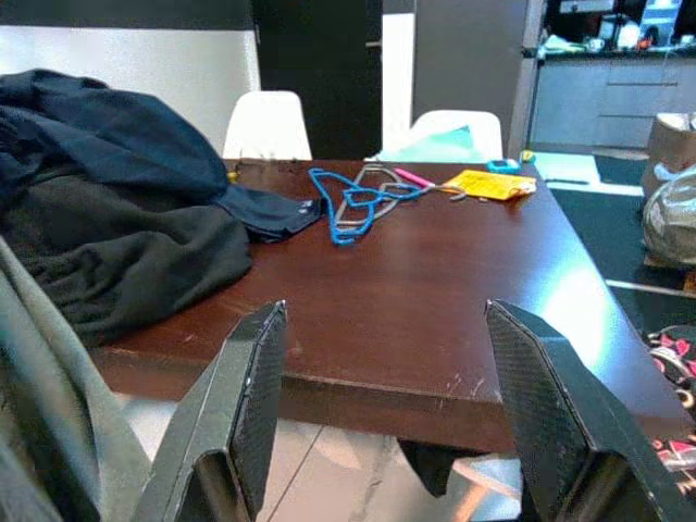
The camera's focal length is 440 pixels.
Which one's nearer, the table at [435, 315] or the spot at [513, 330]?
The spot at [513, 330].
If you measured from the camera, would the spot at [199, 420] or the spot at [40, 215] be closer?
The spot at [199, 420].
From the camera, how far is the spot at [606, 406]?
Approximately 2.9 inches.
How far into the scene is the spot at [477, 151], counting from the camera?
Approximately 45.9 inches.
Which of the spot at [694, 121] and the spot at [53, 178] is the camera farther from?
The spot at [694, 121].
